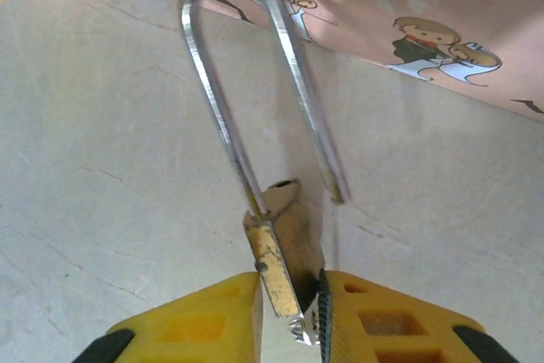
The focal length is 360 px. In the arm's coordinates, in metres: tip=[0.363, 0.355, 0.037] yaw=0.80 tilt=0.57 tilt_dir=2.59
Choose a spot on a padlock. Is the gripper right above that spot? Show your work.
Padlock: pixel (279, 247)
Going straight down, the gripper lands at: (291, 292)
Error right in the picture ~ -0.001 m
Error up in the picture ~ 0.013 m
Picture right, in the arm's axes = (cos(yaw), sin(yaw)) = (cos(0.80), sin(0.80)) = (0.697, 0.717)
Picture up, in the arm's axes = (-sin(yaw), cos(yaw)) = (-0.717, 0.697)
Move = error right * picture right + error up * picture up = -0.001 * (0.697, 0.717) + 0.013 * (-0.717, 0.697) = (-0.010, 0.008) m
New position = tip + move = (0.363, 0.355) + (-0.010, 0.008) = (0.353, 0.363) m
Distance to move = sqrt((-0.010)**2 + 0.008**2) = 0.013 m
Lined up (within 0.02 m)? 0.013 < 0.02, so yes
